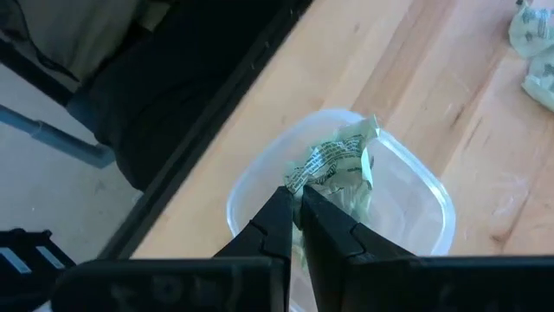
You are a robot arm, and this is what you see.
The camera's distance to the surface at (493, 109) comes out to eighteen centimetres.
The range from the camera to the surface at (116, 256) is nineteen centimetres.
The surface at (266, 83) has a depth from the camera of twenty-one centimetres.
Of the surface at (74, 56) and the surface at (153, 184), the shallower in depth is the surface at (153, 184).
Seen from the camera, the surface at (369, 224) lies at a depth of seventeen centimetres.
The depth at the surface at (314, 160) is eleven centimetres.
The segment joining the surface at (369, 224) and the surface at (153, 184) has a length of fifteen centimetres.
